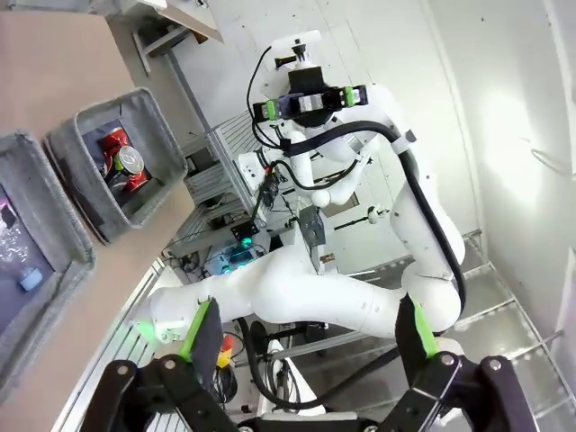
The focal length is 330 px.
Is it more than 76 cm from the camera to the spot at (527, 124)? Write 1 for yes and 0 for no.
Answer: 1
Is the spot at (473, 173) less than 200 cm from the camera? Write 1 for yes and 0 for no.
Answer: 0
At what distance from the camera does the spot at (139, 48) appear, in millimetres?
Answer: 2427 mm
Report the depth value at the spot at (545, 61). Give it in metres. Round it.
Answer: 1.33 m
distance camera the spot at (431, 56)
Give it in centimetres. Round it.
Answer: 285 cm
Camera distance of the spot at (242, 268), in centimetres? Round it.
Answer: 73 cm
